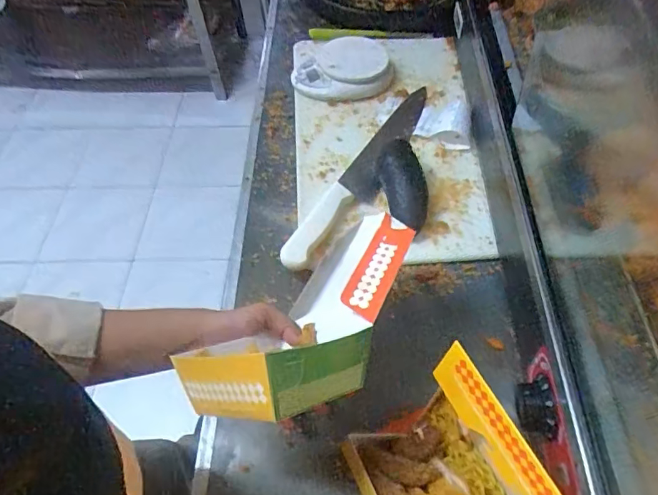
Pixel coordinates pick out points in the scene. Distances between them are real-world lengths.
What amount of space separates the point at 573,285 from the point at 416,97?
0.403 meters

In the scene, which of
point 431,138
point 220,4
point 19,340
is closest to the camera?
point 19,340

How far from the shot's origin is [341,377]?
0.353 m

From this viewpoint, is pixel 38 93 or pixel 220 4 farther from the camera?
pixel 220 4

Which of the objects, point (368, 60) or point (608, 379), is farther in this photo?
point (368, 60)

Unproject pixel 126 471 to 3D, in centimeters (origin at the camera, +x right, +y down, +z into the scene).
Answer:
(-12.0, 13.3, 30.9)

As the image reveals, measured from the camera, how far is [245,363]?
0.318m

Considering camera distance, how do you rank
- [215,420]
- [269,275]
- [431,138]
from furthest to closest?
1. [431,138]
2. [269,275]
3. [215,420]

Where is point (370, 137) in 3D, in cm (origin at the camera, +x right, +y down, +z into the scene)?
(5.9, -15.7, 69.1)

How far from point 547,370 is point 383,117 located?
42.2 cm

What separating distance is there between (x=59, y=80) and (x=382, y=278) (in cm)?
213.7

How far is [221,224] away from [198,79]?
61.0 cm

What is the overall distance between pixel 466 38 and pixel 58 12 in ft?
6.874

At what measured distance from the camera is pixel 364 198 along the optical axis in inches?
24.72

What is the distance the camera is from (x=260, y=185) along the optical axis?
2.191 feet

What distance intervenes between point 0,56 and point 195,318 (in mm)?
2274

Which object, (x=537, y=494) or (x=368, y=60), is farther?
(x=368, y=60)

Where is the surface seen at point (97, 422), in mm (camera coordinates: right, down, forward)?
(-135, 102, 305)

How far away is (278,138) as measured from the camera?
2.355 ft

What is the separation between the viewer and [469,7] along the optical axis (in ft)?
2.189

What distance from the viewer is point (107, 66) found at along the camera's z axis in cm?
197.0

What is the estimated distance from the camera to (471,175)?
2.107ft

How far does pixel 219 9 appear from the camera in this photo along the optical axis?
7.524 feet
